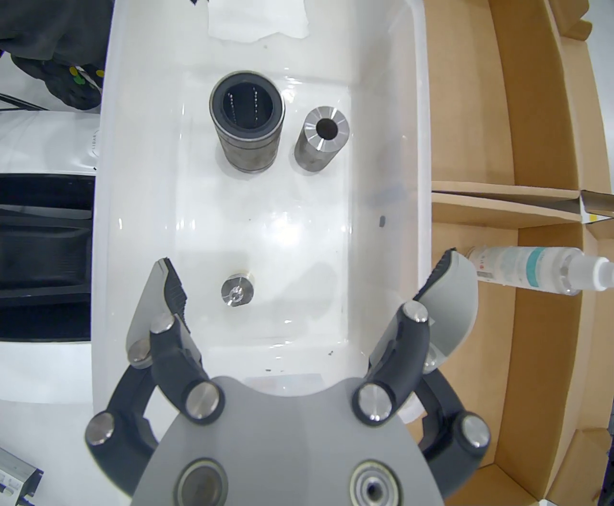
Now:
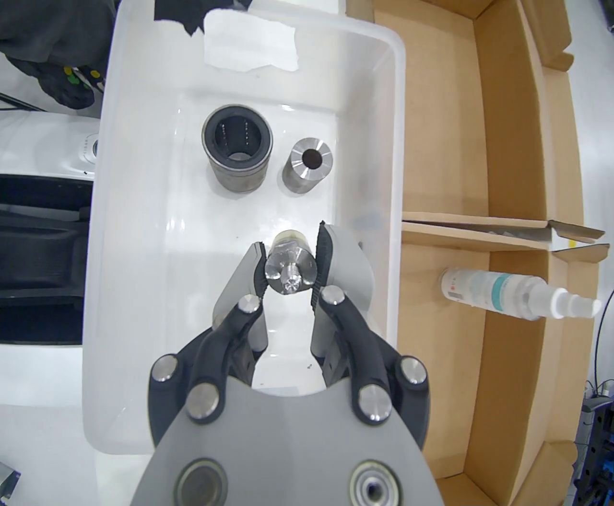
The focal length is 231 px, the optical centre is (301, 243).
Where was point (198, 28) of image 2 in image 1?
out of view
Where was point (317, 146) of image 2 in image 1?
[332, 115]
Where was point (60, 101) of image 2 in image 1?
[68, 102]
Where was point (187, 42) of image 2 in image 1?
[190, 14]
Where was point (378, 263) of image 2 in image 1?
[405, 236]
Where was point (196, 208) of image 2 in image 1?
[207, 191]
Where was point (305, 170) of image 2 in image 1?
[320, 142]
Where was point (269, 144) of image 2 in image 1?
[281, 111]
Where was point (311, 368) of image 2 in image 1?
[332, 355]
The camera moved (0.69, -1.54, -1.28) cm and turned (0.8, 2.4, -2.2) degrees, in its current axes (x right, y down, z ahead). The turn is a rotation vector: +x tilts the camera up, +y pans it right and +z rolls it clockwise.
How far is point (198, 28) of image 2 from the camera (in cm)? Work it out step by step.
Match in image 1: out of view, so can't triangulate
Depth ~ 15.6 cm
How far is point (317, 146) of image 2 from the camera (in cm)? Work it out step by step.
Match in image 1: (332, 115)
Lens distortion: small
Without the rotation = (332, 115) rotated by (-0.8, -2.4, 2.2) degrees = (327, 121)
Shift in y = 121 - 146 = -25 px
Pixels from centre = 121 - 243 = -122 px
Depth = (focal length * move down - pixels from centre * move ahead) / shift = (231 * (-1.54) - (-122) * (-1.28)) / (-25) = (-355.74 - 156.16) / (-25) = -511.9 / (-25) = 20.5 cm
